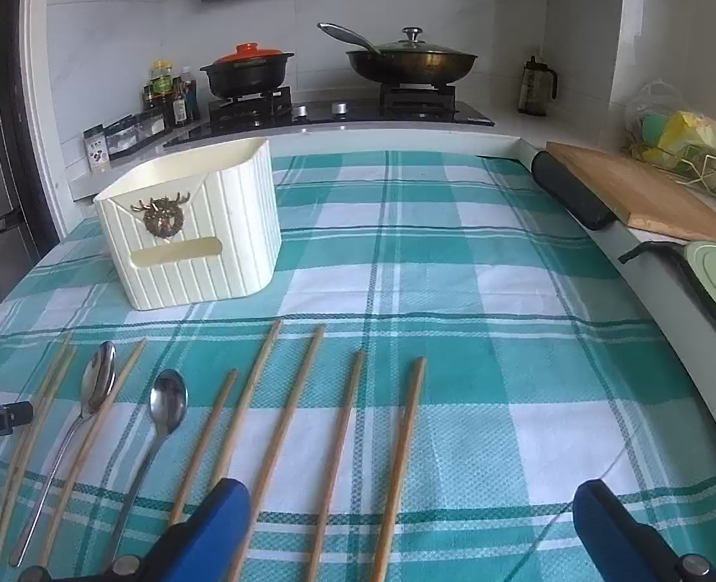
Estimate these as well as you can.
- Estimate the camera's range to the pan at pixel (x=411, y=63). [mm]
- 796 mm.
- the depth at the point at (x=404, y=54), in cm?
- 77.7 cm.
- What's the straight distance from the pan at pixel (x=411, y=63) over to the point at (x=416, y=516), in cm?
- 89.7 cm.
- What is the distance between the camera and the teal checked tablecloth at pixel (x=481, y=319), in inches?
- 12.6 in.
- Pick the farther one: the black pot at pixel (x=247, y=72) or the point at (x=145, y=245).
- The black pot at pixel (x=247, y=72).
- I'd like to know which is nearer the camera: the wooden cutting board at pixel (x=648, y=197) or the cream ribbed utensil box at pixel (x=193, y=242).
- The cream ribbed utensil box.
